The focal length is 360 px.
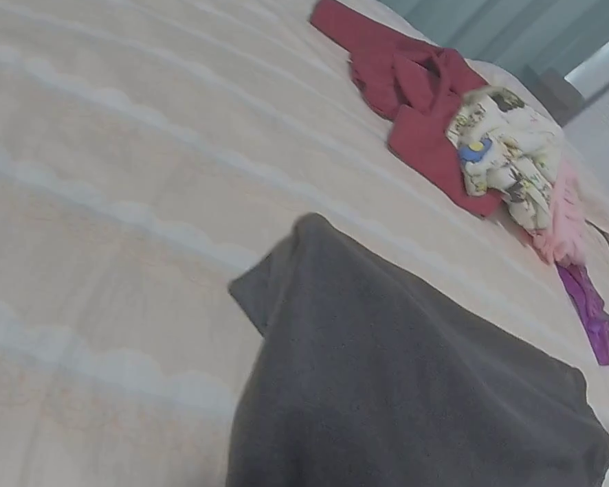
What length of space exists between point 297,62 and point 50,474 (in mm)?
406

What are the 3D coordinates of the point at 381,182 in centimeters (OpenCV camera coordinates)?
(6.4, -5.4, 30.8)

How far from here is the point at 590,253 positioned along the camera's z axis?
68.4cm

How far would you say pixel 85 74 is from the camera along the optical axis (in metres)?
0.222

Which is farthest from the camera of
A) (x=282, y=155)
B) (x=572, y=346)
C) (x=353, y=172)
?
(x=572, y=346)

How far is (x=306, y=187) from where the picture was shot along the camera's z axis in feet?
0.828

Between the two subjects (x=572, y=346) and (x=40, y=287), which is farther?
(x=572, y=346)

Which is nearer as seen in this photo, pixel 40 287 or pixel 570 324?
pixel 40 287

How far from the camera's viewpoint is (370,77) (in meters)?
0.410

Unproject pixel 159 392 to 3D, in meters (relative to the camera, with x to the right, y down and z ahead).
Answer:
(-0.057, 0.054, 0.126)

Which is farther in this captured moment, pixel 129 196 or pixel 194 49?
pixel 194 49

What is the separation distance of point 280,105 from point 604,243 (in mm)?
953

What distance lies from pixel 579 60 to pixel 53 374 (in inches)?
79.27

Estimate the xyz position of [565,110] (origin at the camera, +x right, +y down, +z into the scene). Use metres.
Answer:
(1.008, -0.608, 1.222)

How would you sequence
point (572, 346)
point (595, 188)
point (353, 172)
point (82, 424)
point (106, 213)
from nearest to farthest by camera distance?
1. point (82, 424)
2. point (106, 213)
3. point (353, 172)
4. point (572, 346)
5. point (595, 188)

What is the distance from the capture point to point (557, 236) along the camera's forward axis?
40.2cm

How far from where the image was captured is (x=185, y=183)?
20.4cm

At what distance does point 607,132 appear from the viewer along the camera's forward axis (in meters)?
0.988

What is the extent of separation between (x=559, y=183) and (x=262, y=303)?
0.451 m

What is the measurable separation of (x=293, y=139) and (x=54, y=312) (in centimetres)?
20.7

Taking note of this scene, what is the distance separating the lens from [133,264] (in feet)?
0.517

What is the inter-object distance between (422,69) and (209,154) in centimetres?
31.4

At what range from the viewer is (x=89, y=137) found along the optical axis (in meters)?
0.192
